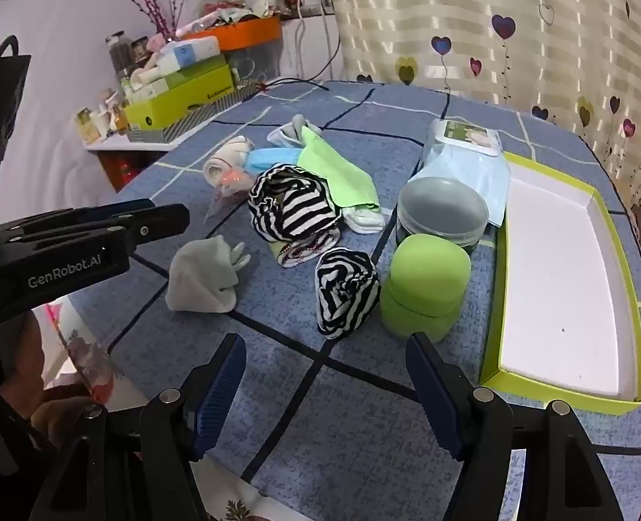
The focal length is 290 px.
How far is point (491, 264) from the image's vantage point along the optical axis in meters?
0.223

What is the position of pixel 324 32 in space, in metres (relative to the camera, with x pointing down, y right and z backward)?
(-0.661, 0.009, -0.642)

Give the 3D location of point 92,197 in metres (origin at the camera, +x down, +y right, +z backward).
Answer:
(-0.259, -0.940, -0.888)

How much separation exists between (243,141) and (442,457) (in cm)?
39.0

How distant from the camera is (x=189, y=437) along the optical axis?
0.060 meters

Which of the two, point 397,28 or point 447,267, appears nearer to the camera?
point 447,267

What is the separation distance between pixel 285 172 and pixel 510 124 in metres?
0.481

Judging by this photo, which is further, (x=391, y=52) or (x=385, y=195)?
(x=391, y=52)

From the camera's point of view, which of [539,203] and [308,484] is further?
[539,203]

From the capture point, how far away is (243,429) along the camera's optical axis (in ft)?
0.518

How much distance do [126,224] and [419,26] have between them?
696 mm

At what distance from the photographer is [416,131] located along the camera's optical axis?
0.396 metres

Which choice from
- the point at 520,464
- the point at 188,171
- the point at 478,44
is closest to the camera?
the point at 520,464

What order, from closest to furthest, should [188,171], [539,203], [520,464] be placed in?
1. [520,464]
2. [539,203]
3. [188,171]

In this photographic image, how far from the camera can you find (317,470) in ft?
0.450

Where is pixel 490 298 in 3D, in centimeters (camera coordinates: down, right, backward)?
(3.1, 13.7, -20.2)

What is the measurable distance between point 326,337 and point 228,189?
7.16 inches

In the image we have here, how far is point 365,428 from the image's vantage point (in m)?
0.154

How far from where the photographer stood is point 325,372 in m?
0.182

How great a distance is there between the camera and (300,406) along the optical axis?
0.167m

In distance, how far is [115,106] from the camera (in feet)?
2.047

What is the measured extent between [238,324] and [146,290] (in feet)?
0.378

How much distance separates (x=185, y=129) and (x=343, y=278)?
55.2 centimetres
